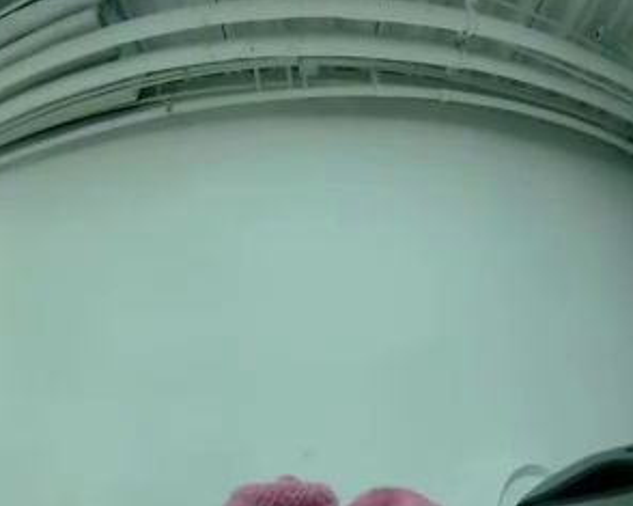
**Question:** I'd like to know how much farther pixel (287, 102) is than pixel (334, 334) from where the camera is. (Unit: mm)
**Answer:** My estimate is 595 mm.

**Question:** farther from camera: pixel (336, 76) than pixel (67, 487)?
**Answer:** yes

**Question:** Which of pixel (319, 436) and pixel (274, 164) is at the front, depth-wise?
**Answer:** Pixel (319, 436).

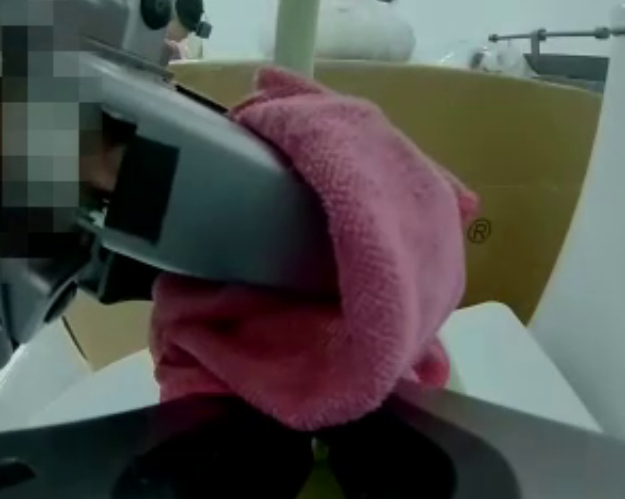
**Question:** I'd like to know how much farther pixel (135, 348) is than pixel (515, 378) from where the camera is. (Unit: mm)
**Answer:** My estimate is 234 mm.

**Question:** farther from camera: pixel (577, 259) than pixel (604, 224)?
**Answer:** yes

**Question:** Which of pixel (52, 350) and pixel (139, 43) is at the front, depth-wise?
**Answer:** Pixel (139, 43).

